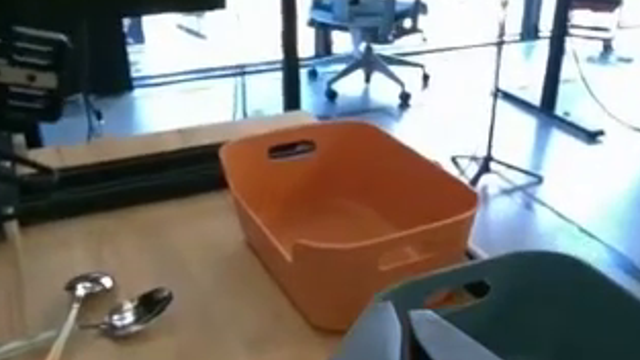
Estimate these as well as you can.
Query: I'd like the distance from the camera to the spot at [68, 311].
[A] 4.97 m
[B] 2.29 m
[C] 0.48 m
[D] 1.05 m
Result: [C]
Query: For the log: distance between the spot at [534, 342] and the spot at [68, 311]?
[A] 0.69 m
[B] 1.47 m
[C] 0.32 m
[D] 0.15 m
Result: [C]
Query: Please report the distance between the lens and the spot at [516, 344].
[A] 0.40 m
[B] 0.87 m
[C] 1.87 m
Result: [A]
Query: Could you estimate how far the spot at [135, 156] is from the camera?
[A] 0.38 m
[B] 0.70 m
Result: [B]
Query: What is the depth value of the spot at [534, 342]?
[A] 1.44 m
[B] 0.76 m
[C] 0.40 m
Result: [C]
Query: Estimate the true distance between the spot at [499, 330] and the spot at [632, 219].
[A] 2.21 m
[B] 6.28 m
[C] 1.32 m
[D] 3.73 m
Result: [A]
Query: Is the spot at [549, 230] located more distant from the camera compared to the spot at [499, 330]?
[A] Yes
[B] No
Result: [A]
